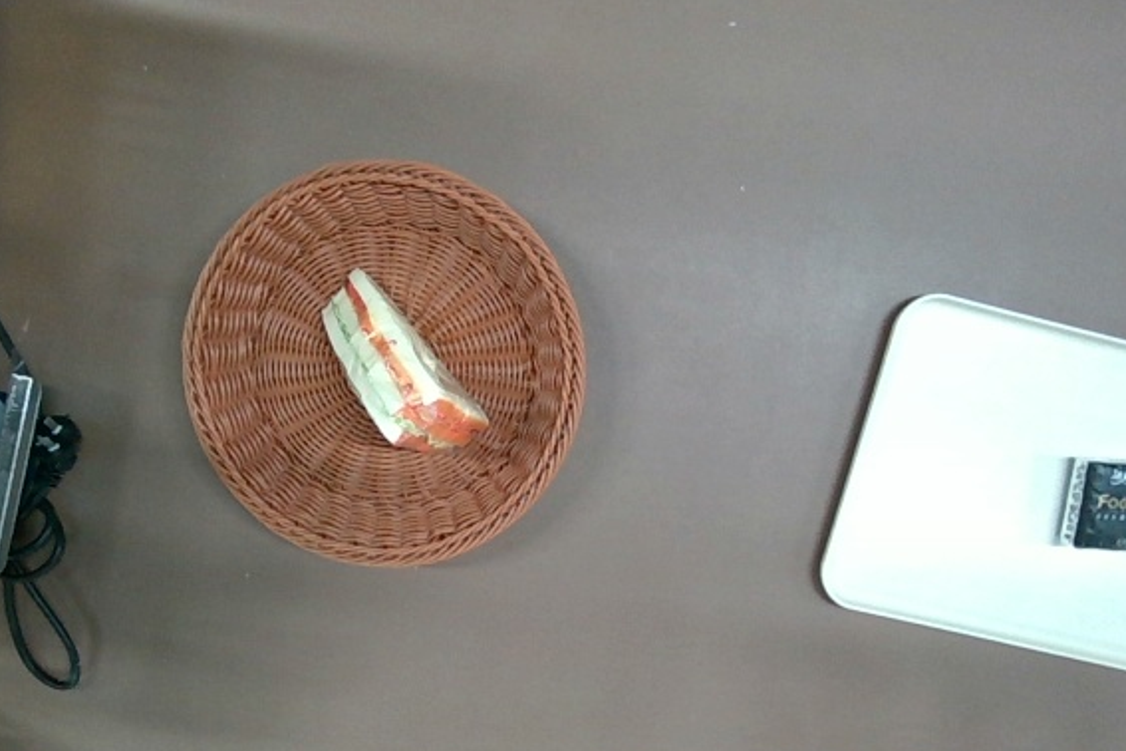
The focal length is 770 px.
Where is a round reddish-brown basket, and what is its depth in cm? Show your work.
Location: (290, 438)
Edges: (384, 161), (384, 565)
Apparent span = 565 − 161 = 404 px
True span ≈ 29.3 cm
Distance = focal length × true span ÷ apparent span = 770 × 29.3 ÷ 404 = 55.8 cm
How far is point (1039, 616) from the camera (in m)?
0.646
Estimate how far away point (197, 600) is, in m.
0.635
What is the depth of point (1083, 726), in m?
0.662
